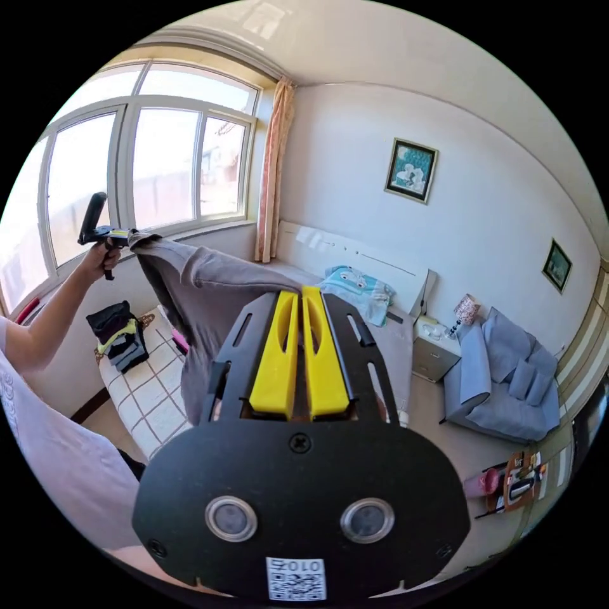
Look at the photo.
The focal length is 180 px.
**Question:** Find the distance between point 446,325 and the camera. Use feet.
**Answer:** 6.2ft.

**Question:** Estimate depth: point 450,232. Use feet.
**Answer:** 4.8ft.

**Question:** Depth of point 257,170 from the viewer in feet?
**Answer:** 6.2ft.

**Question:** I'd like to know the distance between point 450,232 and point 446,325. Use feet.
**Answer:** 3.9ft.

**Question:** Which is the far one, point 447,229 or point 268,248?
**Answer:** Point 268,248.

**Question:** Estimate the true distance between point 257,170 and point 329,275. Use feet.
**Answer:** 5.6ft.

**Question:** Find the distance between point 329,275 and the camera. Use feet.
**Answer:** 7.2ft.

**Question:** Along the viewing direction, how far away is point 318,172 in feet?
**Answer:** 6.0ft.

